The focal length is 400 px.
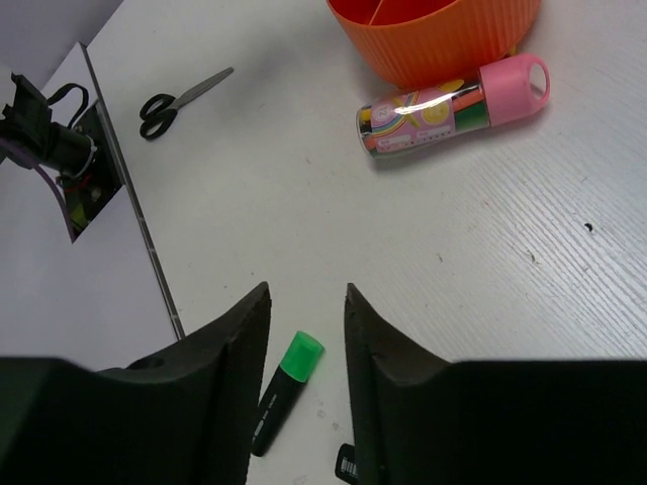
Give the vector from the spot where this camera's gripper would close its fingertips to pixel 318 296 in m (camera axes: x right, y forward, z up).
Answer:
(0.002, 0.188, -0.024)

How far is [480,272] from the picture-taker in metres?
0.277

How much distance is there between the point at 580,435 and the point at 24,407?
45 mm

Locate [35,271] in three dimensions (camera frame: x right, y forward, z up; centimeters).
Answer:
(-43.7, 59.4, -3.5)

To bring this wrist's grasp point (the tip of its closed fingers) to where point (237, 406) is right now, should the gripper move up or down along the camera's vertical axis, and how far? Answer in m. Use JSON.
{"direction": "down", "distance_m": 0.022}

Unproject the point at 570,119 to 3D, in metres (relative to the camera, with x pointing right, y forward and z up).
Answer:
(0.171, 0.272, 0.090)

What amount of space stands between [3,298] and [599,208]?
79.1 cm

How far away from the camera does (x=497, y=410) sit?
3.1cm

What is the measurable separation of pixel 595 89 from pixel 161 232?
0.436 m

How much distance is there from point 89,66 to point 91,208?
0.982 feet

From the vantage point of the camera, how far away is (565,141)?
0.270 metres

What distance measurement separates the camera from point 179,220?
45.4 cm

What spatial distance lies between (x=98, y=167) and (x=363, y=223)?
1.420 ft

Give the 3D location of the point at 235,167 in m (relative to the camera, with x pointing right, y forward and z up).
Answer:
(-0.097, 0.430, 0.088)

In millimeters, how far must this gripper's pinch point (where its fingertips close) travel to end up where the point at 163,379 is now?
90

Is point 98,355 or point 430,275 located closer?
point 430,275

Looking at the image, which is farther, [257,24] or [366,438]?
[257,24]

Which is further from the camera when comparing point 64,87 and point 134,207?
point 64,87

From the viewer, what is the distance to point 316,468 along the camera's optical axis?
301mm

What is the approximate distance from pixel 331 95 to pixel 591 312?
11.28 inches

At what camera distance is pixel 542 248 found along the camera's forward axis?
0.857 ft

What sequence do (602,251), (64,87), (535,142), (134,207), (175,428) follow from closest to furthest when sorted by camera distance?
(175,428) < (602,251) < (535,142) < (134,207) < (64,87)

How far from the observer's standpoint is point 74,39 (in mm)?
720

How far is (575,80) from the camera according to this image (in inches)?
10.89

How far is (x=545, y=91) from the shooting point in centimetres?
27.0

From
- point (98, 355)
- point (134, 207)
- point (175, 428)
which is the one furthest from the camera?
point (134, 207)

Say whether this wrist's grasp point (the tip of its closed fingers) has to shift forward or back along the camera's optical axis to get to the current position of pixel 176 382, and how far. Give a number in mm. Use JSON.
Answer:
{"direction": "back", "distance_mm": 90}
